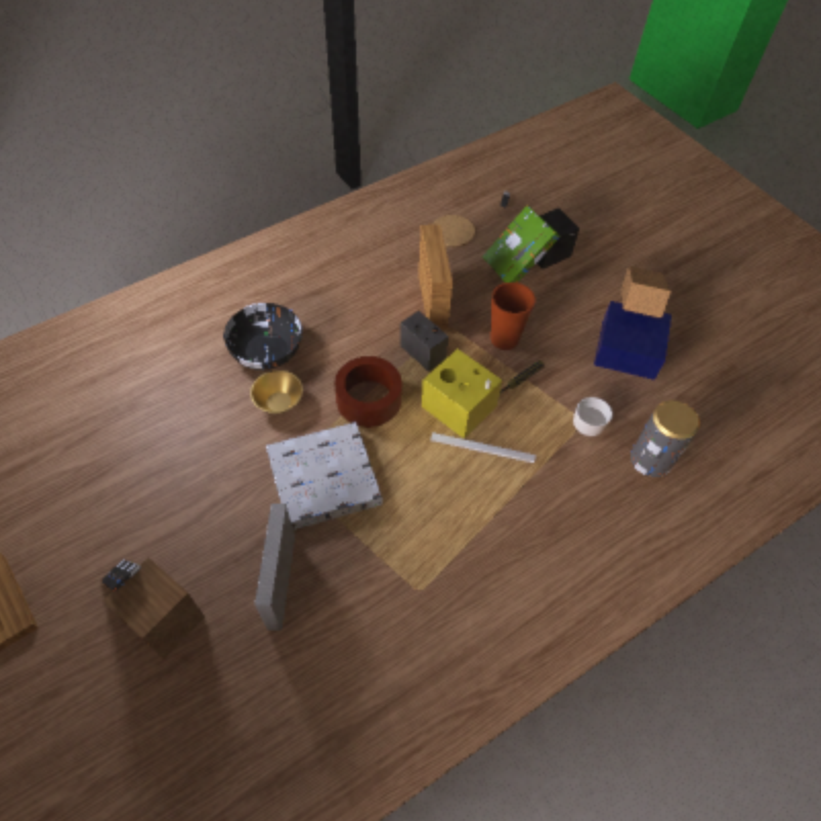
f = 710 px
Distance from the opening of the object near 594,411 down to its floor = 2.4cm
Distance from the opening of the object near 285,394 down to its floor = 3.0cm
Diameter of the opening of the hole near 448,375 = 2.9cm
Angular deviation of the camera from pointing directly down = 34 degrees
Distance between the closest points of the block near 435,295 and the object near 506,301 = 6.7cm
